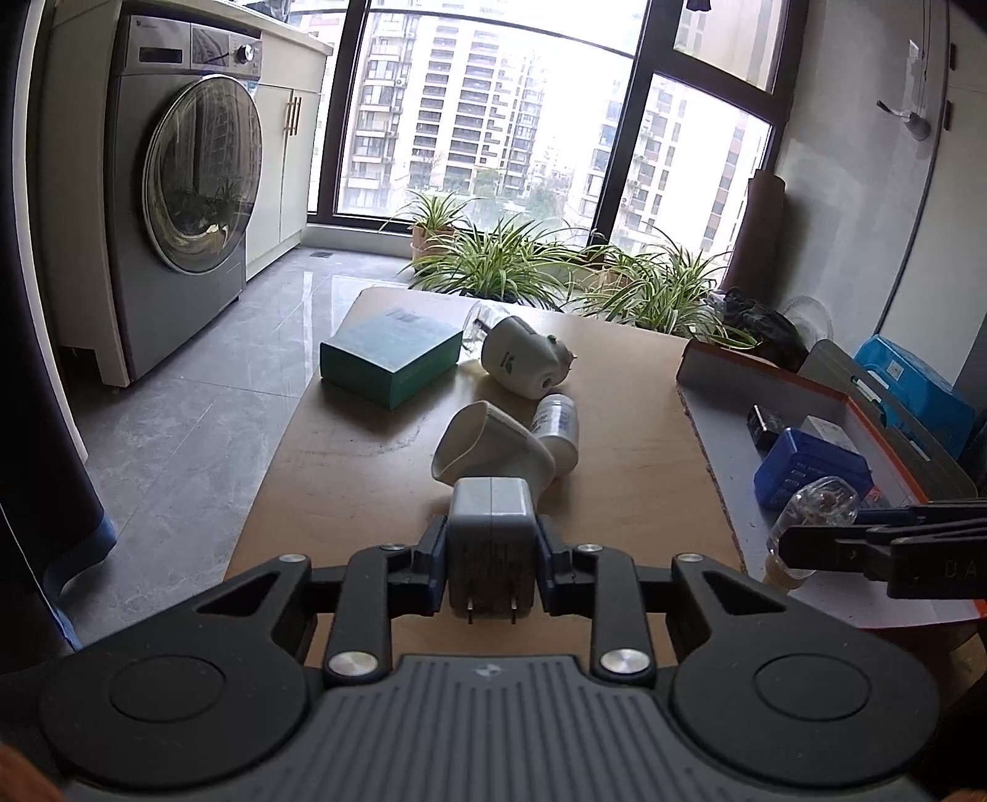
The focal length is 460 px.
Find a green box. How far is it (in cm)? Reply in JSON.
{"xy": [392, 355], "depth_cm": 32.1}
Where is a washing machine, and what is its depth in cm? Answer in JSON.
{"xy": [183, 123], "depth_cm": 64.9}
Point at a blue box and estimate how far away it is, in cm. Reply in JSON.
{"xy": [800, 458], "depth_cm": 27.0}
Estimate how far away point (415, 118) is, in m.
1.590
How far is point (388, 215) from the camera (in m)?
1.832
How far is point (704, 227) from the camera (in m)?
1.836
